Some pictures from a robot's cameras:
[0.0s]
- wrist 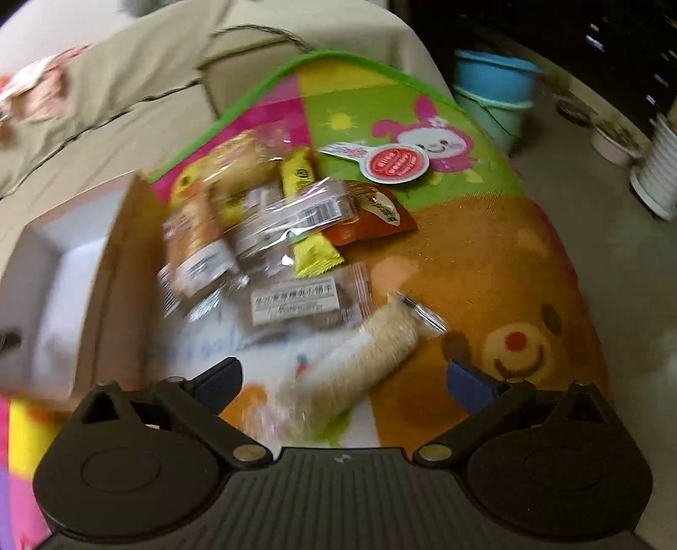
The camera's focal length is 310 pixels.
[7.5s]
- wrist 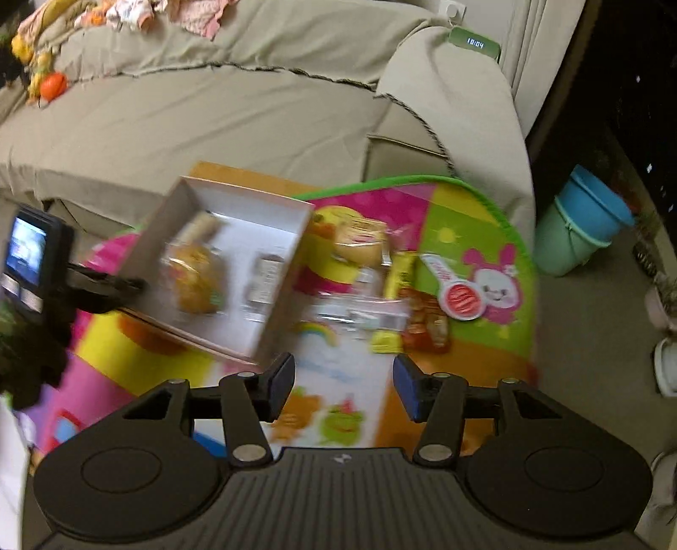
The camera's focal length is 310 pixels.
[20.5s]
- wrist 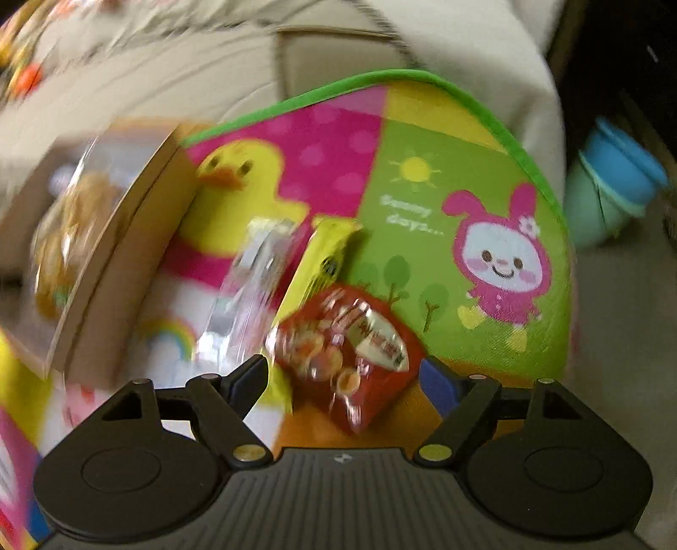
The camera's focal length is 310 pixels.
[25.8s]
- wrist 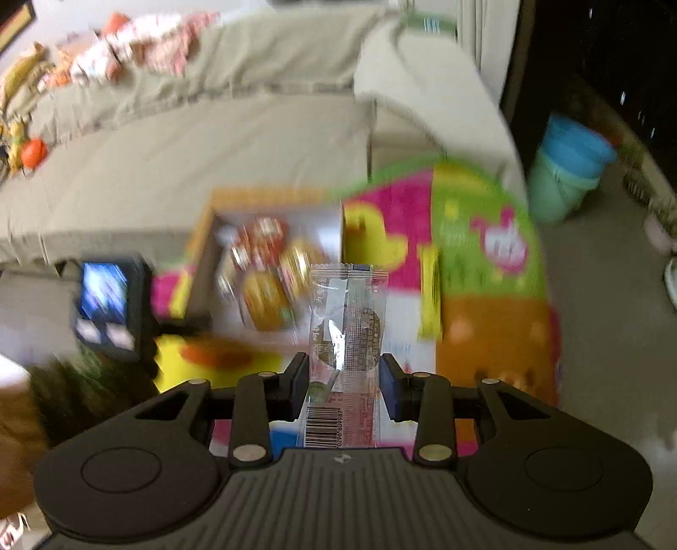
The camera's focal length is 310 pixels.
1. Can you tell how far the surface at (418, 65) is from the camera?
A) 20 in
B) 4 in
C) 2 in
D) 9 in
A) 20 in
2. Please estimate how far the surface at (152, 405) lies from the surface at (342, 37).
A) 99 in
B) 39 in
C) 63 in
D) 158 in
B) 39 in
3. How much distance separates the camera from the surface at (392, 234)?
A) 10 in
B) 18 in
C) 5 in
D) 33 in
B) 18 in
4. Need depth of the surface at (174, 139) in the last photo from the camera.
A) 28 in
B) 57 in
A) 28 in
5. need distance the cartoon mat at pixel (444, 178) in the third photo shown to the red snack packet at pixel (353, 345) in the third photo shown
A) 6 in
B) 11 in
A) 6 in
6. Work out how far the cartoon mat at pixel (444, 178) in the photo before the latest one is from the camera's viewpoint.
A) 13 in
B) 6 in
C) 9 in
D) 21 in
C) 9 in
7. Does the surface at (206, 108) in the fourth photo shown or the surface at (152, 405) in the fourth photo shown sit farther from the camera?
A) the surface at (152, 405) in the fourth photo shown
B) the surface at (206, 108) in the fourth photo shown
B) the surface at (206, 108) in the fourth photo shown
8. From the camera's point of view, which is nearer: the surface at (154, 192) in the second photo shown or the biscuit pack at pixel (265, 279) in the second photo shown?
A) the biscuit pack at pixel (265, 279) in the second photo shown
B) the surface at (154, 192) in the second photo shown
A) the biscuit pack at pixel (265, 279) in the second photo shown
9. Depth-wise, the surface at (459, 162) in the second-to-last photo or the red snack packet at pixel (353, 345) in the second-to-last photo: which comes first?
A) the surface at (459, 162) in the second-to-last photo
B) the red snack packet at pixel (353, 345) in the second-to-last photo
B) the red snack packet at pixel (353, 345) in the second-to-last photo
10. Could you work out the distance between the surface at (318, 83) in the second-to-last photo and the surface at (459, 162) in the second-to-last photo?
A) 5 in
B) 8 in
A) 5 in
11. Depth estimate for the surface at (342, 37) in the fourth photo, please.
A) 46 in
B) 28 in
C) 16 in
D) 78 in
B) 28 in
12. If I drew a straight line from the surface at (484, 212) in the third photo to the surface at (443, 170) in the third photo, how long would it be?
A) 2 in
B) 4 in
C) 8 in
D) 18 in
A) 2 in
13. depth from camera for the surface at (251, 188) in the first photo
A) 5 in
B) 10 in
B) 10 in
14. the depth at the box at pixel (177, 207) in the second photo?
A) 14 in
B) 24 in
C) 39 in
A) 14 in
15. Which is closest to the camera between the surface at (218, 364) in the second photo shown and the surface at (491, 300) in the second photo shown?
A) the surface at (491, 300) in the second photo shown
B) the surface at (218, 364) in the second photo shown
B) the surface at (218, 364) in the second photo shown
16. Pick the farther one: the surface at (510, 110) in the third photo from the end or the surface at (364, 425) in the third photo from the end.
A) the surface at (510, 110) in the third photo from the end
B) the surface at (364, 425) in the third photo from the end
A) the surface at (510, 110) in the third photo from the end
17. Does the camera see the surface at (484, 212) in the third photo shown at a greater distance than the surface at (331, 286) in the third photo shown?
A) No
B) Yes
B) Yes
